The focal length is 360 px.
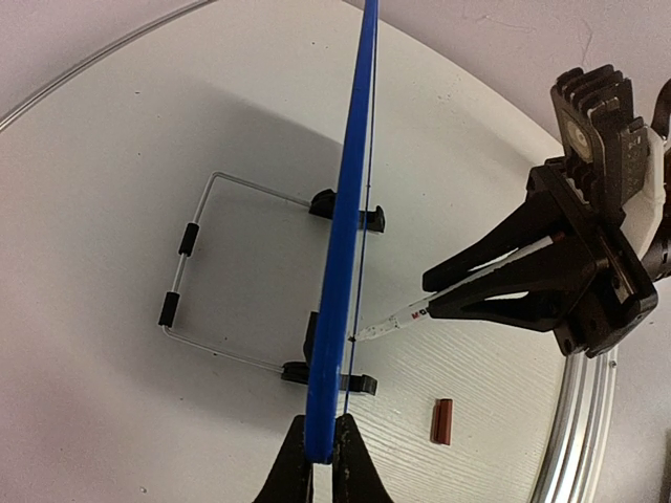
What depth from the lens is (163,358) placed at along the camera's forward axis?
0.246 metres

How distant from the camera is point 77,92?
0.336 m

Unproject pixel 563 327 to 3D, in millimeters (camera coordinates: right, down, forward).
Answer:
(128, 45, 160)

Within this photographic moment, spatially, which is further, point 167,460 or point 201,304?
point 201,304

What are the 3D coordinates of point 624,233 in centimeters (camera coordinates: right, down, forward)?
(14.8, -0.6, 13.5)

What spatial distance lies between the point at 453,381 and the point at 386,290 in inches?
4.24

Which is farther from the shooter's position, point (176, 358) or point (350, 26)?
point (350, 26)

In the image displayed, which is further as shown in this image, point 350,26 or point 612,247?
point 350,26

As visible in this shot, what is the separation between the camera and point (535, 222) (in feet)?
0.513

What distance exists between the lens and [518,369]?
325 mm

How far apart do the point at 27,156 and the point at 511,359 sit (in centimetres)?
56.0

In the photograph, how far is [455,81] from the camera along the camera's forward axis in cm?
55.2

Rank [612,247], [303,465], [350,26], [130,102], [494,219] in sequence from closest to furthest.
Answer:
[303,465], [612,247], [130,102], [494,219], [350,26]

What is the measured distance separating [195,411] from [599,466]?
0.452 metres

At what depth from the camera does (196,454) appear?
220 mm

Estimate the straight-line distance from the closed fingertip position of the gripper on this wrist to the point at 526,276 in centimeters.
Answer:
11.1

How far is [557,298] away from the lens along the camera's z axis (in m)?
0.155

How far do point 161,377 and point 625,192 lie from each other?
30.0 centimetres

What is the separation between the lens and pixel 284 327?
0.285m

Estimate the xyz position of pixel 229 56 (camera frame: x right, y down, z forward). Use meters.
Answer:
(-0.132, -0.256, 0.426)

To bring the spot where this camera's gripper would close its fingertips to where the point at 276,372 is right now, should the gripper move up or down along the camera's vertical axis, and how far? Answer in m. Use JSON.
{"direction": "down", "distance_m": 0.048}

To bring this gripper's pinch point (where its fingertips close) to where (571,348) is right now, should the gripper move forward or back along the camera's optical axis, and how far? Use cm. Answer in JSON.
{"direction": "forward", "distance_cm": 6.1}

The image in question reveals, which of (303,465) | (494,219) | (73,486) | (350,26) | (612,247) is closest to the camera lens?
(303,465)

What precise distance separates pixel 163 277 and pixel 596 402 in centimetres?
50.0

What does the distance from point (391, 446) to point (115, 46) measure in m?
0.580

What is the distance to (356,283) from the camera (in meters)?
0.320

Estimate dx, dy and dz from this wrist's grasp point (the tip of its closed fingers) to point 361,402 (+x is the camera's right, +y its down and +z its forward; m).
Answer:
(0.028, 0.076, 0.176)
